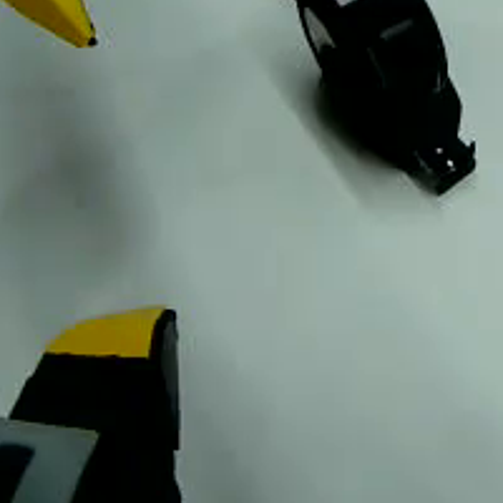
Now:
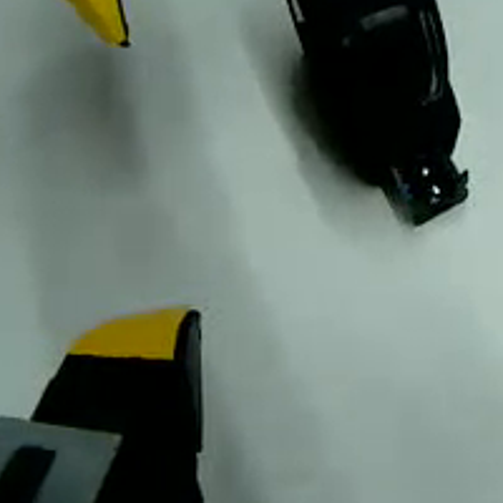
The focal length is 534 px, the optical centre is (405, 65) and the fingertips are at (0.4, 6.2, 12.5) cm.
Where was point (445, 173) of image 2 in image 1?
[456, 148]
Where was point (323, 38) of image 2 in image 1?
[342, 55]
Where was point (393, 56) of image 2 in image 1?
[403, 61]
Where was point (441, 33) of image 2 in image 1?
[439, 38]
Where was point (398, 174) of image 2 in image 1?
[419, 156]
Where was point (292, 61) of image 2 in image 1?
[309, 81]
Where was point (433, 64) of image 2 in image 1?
[437, 62]
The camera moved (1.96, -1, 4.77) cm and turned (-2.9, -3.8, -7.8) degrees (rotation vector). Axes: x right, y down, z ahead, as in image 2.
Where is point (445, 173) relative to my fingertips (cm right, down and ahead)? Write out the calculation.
Match in image 1: (456, 148)
Lens distortion: small
Without the rotation = (456, 148) rotated by (2.9, 3.8, 7.8) degrees = (481, 130)
Disparity in y = 130 − 173 = -43 px
Pixels from centre = 130 − 65 = 65 px
Depth = (focal length × move down − pixels from centre × move ahead) ÷ disparity = (534 × (-1) − 65 × 4.77) ÷ (-43) = (-534 − 310.05) ÷ (-43) = -844.05 ÷ (-43) = 19.6 cm
Right of the camera = (x − centre x) × depth ÷ focal length = (445 − 405) × 19.6 ÷ 534 = 1.5 cm
Down from the camera = (y − centre y) × depth ÷ focal length = (173 − 65) × 19.6 ÷ 534 = 4.0 cm
Offset = (right, down, depth) − fingertips = (1.5, 4.0, 19.6) − (0.4, 6.2, 12.5) = (1.1, -2.2, 7.1) cm
If I closed now, would that point be between the fingertips? no
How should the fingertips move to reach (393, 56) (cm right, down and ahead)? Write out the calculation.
Match in image 1: (403, 61)
Lens distortion: small
Without the rotation = (403, 61) rotated by (2.9, 3.8, 7.8) degrees = (441, 36)
Disparity in x = 441 − 393 = 48 px
Pixels from centre = 441 − 405 = 36 px
Depth = (focal length × move right − pixels from centre × move ahead) ÷ disparity = (534 × 1.96 − 36 × 4.77) ÷ 48 = (1046.64 − 171.72) ÷ 48 = 874.92 ÷ 48 = 18.2 cm
Right of the camera = (x − centre x) × depth ÷ focal length = (393 − 405) × 18.2 ÷ 534 = -0.4 cm
Down from the camera = (y − centre y) × depth ÷ focal length = (56 − 65) × 18.2 ÷ 534 = -0.3 cm
Offset = (right, down, depth) − fingertips = (-0.4, -0.3, 18.2) − (0.4, 6.2, 12.5) = (-0.8, -6.5, 5.7) cm
If I closed now, would that point be between the fingertips? no
